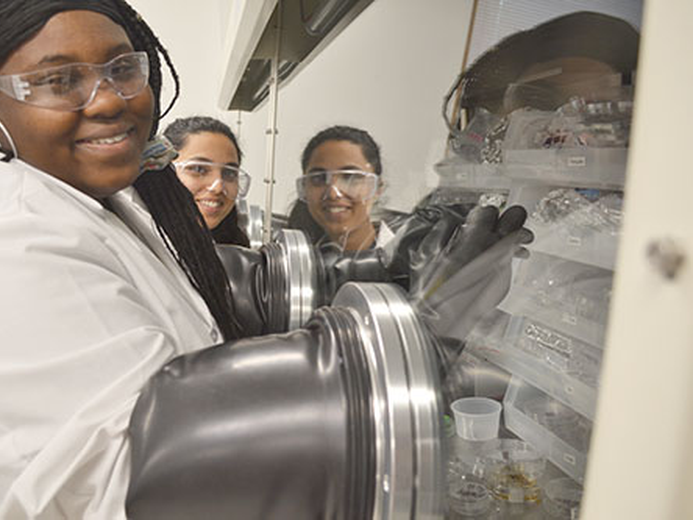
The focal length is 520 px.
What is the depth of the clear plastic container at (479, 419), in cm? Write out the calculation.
Edges: (450, 409), (502, 409)
Physical span ≈ 4.8 cm
Span in the image = 502 − 450 = 52 px
Distance = focal length × physical span ÷ span in the image = 520 × 4.8 ÷ 52 = 48.0 cm
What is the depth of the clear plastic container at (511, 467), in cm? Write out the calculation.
Edges: (514, 438), (514, 504)
Physical span ≈ 6.1 cm
Span in the image = 504 − 438 = 66 px
Distance = focal length × physical span ÷ span in the image = 520 × 6.1 ÷ 66 = 48.1 cm
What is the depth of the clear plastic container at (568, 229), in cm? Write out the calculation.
Edges: (525, 224), (621, 224)
Physical span ≈ 7.6 cm
Span in the image = 621 − 525 = 96 px
Distance = focal length × physical span ÷ span in the image = 520 × 7.6 ÷ 96 = 41.2 cm
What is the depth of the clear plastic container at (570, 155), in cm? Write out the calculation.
Edges: (503, 143), (627, 160)
Physical span ≈ 10.2 cm
Span in the image = √((627 − 503)² + (160 − 143)²) = 125 px
Distance = focal length × physical span ÷ span in the image = 520 × 10.2 ÷ 125 = 42.4 cm
